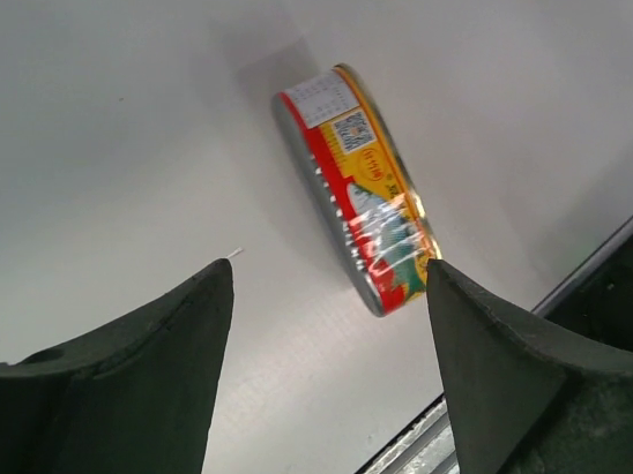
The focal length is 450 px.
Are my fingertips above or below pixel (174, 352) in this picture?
Above.
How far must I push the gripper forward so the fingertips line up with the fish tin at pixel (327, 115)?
Roughly 10.3 centimeters.
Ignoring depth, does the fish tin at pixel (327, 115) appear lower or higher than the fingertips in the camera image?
Higher.
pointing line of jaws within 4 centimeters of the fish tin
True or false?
True.
